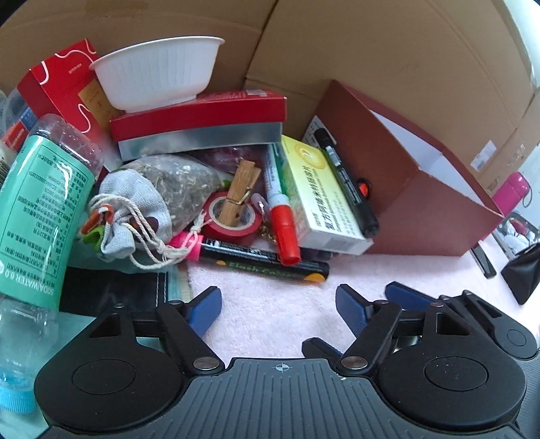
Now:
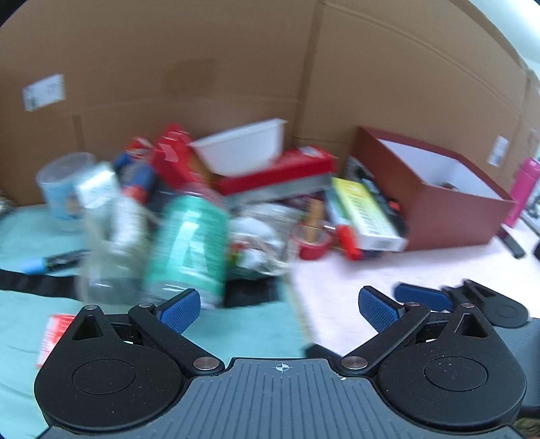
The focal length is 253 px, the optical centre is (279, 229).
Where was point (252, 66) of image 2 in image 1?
out of view
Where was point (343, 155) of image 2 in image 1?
[303, 112]
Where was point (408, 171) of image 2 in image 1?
[394, 145]
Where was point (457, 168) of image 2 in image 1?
[437, 161]
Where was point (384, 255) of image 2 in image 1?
[335, 257]
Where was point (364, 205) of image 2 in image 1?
[321, 181]
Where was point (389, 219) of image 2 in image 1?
[353, 208]
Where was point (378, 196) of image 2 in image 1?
[343, 173]
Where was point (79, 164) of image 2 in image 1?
out of view
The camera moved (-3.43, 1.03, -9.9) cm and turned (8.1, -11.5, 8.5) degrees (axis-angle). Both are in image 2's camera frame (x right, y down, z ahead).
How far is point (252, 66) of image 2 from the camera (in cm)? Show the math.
Match in image 1: out of view, so can't triangulate
Estimated depth ~ 29.1 cm
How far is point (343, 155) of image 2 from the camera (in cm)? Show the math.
Match in image 1: (303, 112)
Lens distortion: too large to triangulate
Estimated depth ~ 41.2 cm
